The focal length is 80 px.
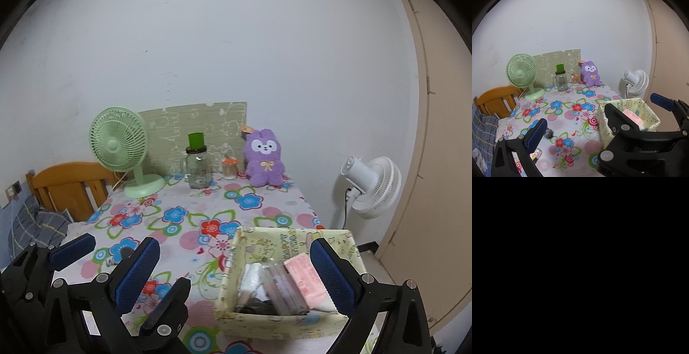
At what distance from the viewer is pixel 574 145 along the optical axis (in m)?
0.249

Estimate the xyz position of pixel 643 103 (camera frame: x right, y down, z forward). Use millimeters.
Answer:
(250, 35, 269)

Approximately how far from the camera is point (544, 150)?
0.225 m

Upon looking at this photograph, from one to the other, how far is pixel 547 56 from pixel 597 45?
440mm

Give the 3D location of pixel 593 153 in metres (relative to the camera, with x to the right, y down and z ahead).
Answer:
(0.037, 0.185, 0.218)

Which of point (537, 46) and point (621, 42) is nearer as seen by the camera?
point (537, 46)

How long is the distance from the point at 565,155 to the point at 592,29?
32.77 inches

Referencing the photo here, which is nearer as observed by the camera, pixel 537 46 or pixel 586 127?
pixel 586 127

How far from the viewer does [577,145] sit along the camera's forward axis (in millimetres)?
250

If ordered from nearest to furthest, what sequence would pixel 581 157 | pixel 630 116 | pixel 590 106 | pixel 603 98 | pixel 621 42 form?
pixel 581 157 → pixel 630 116 → pixel 590 106 → pixel 603 98 → pixel 621 42

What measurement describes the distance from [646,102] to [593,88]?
108.6 cm

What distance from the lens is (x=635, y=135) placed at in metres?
0.046

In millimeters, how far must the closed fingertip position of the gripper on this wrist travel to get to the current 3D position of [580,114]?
258

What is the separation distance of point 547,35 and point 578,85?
48.4 centimetres

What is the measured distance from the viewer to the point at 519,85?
41.0cm

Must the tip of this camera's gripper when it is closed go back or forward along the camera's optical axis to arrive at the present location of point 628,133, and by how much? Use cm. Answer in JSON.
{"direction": "back", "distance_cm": 8.2}

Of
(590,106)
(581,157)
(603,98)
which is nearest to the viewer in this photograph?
(581,157)

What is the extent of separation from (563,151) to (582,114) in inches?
7.62

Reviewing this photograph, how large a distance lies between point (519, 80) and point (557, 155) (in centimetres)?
43.4

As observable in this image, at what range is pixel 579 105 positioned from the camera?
1.448 ft

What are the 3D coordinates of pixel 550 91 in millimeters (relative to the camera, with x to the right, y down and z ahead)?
(-236, -31, 607)

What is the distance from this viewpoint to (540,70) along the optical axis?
60.7cm

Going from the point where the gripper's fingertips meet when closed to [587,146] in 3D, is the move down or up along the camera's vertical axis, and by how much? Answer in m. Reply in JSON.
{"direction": "down", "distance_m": 0.137}

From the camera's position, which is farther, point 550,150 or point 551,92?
point 551,92

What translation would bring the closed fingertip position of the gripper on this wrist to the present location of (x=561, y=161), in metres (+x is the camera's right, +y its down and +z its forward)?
(-0.061, 0.173, 0.064)

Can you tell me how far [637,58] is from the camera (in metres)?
0.791

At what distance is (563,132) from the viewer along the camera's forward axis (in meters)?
0.300
